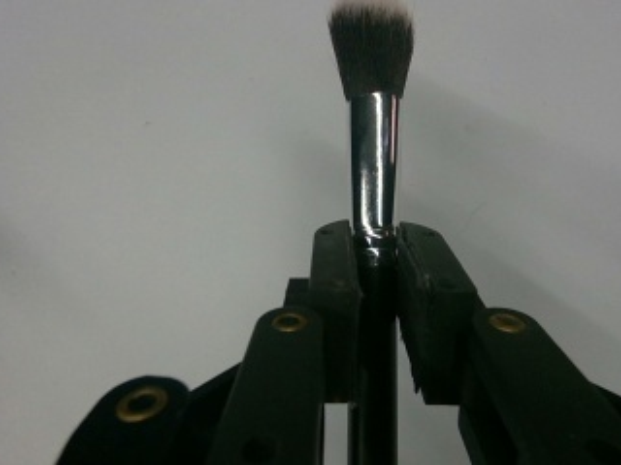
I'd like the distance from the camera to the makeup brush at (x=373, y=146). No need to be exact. Depth: 0.09m.
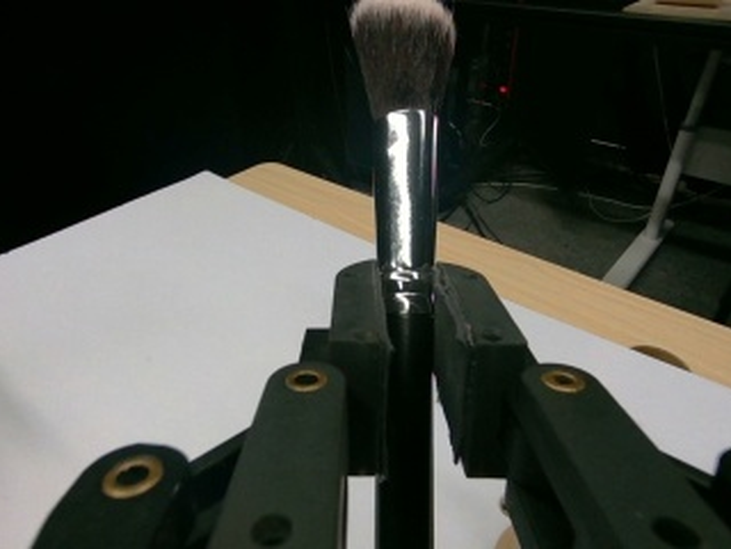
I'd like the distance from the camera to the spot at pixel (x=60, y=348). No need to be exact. Depth: 0.39m.
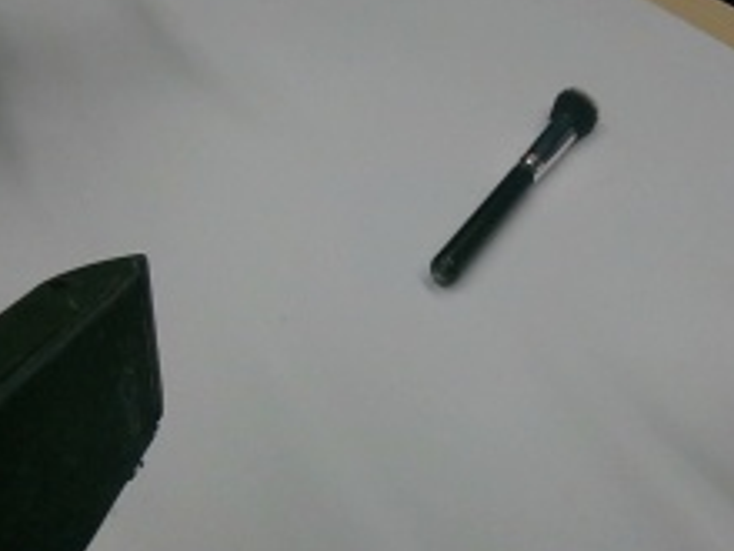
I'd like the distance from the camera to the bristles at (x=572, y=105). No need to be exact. Depth: 0.35m.
